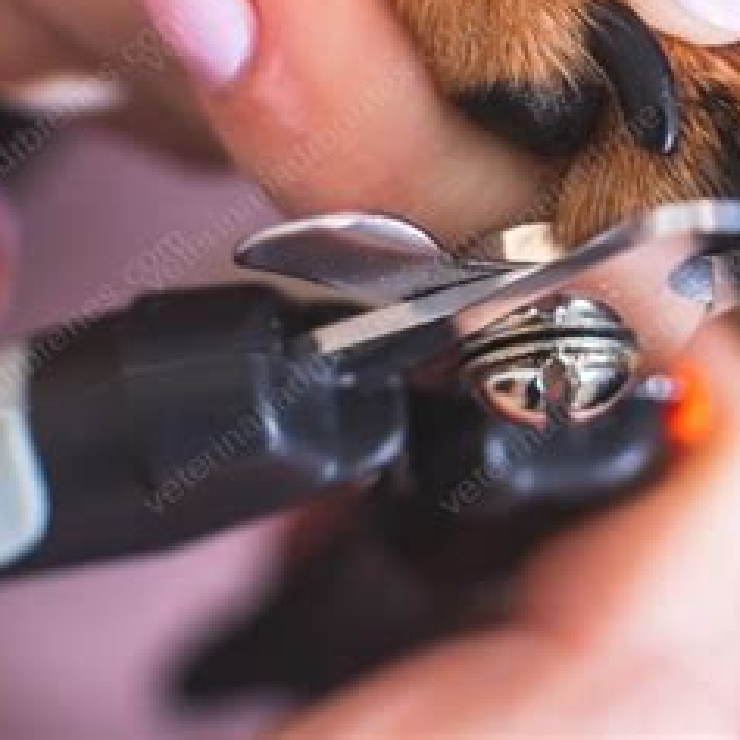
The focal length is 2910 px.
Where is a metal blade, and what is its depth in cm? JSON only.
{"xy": [360, 257], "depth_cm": 16.4}
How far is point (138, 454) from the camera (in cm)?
17.6
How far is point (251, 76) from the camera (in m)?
0.181
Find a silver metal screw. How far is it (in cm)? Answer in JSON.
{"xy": [554, 360], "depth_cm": 16.5}
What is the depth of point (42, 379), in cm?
17.9
